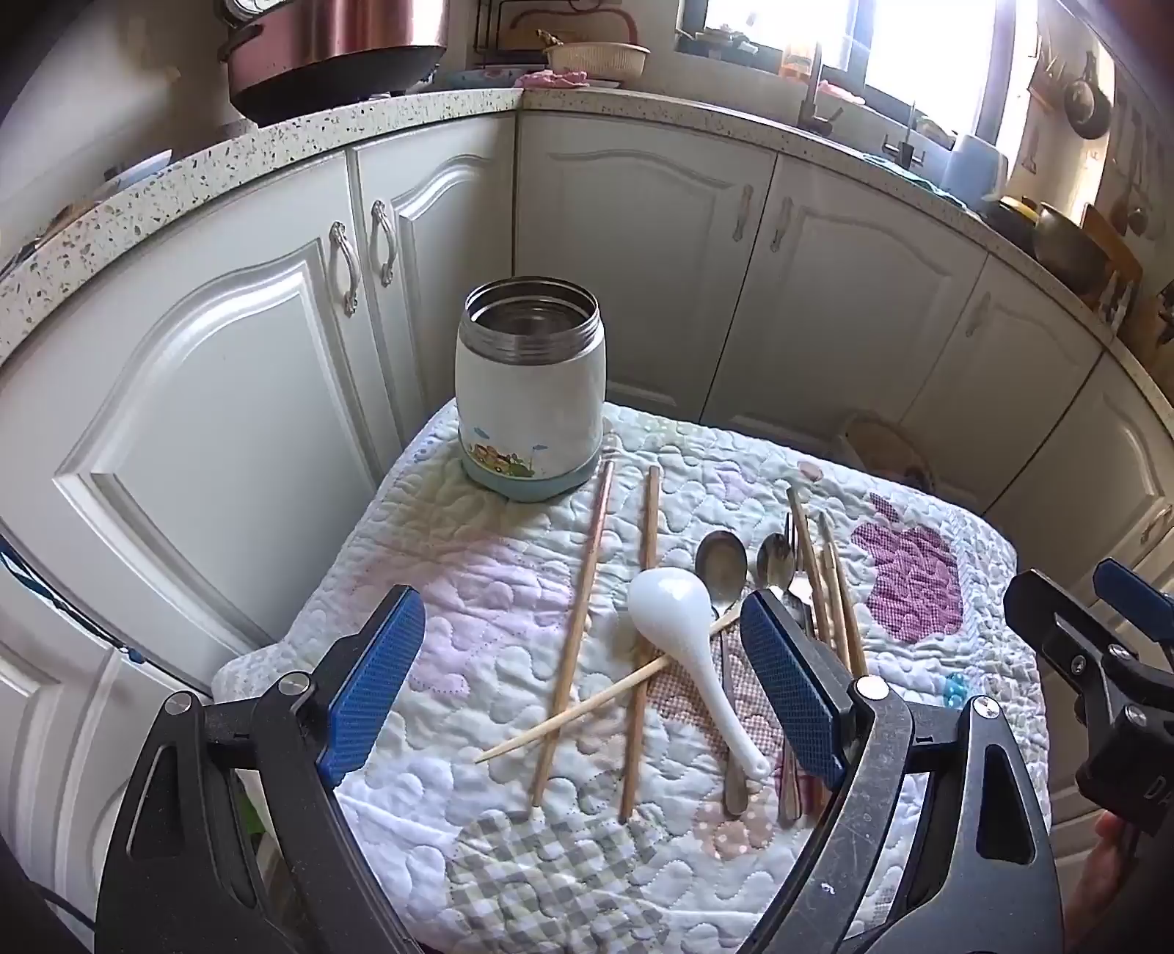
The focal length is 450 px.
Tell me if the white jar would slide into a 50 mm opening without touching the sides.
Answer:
nope
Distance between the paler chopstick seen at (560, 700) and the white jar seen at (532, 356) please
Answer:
Around 187 mm.
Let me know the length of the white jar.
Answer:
I make the white jar about 153 mm.
